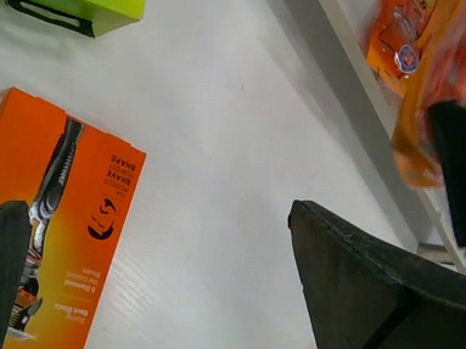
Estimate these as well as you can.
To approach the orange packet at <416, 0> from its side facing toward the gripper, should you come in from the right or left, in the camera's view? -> Left.
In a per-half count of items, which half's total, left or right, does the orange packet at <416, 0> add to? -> Right.
